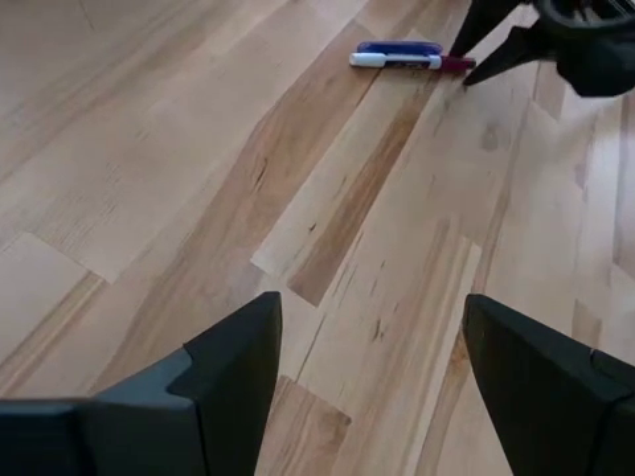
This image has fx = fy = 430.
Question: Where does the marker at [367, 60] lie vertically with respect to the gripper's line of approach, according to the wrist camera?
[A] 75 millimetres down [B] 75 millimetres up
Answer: [B]

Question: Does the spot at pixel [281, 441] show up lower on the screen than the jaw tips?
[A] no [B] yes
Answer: [B]

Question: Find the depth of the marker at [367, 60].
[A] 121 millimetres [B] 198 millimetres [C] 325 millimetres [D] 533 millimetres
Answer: [C]

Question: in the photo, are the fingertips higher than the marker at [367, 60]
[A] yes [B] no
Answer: [B]

